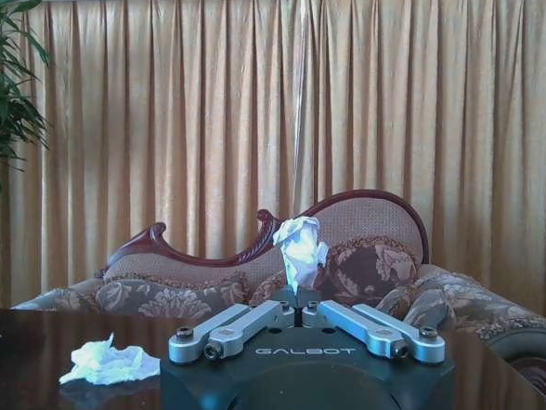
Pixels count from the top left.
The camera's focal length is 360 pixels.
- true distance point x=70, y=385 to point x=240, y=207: 2.00 metres
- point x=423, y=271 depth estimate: 1.59 metres
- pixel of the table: x=29, y=396
